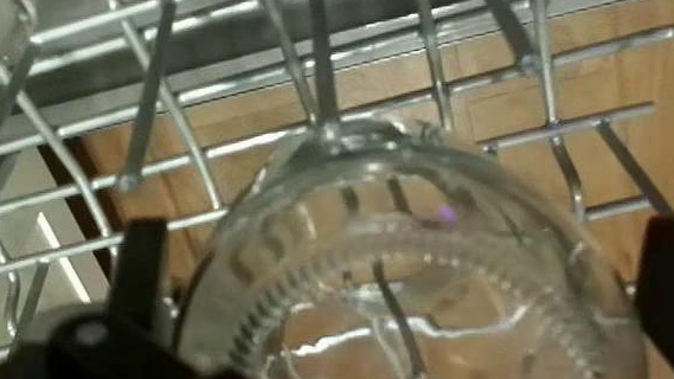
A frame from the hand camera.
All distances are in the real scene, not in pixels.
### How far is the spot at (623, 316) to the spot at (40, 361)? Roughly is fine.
Approximately 94 millimetres.

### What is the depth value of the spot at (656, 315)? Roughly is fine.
Approximately 162 millimetres.

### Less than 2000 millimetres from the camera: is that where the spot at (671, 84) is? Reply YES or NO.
YES.

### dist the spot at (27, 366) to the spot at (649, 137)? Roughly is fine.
Approximately 932 millimetres.

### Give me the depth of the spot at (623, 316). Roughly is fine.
Approximately 149 millimetres.

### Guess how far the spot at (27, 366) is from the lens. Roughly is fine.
Approximately 113 millimetres.

